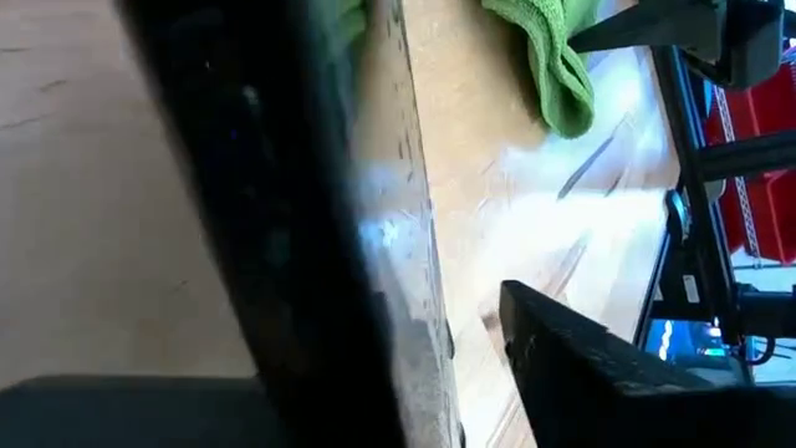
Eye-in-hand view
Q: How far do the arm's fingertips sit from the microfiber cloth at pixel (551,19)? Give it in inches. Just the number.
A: 6.5
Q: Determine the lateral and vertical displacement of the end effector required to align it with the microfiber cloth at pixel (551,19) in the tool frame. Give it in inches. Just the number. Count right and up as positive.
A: (2.5, 3.4)
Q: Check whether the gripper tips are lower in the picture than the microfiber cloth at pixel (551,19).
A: yes
